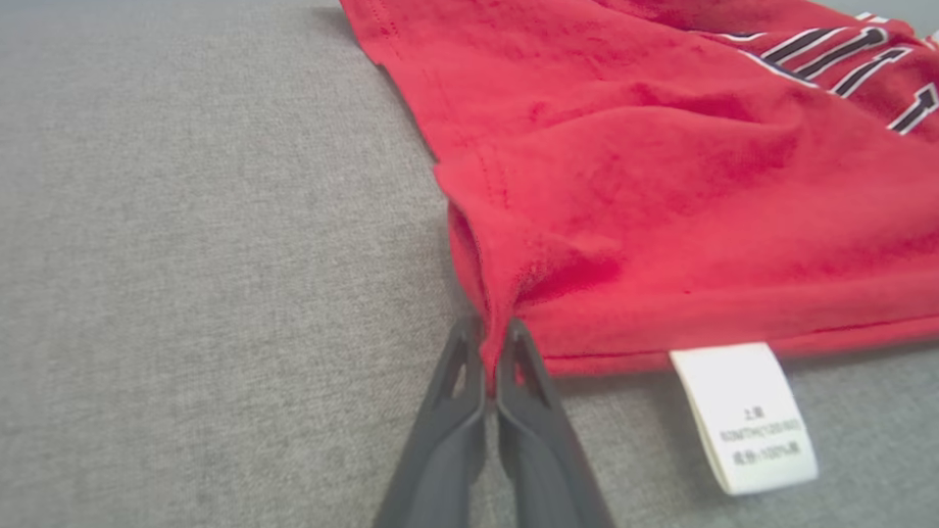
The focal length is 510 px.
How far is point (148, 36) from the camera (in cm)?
22.3
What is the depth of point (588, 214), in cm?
14.2
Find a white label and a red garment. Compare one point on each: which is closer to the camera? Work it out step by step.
White label: at (732, 377), depth: about 10.9 cm
Red garment: at (732, 175), depth: about 16.4 cm
Comparison: 10.9 < 16.4
Closer: white label
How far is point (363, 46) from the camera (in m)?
0.222
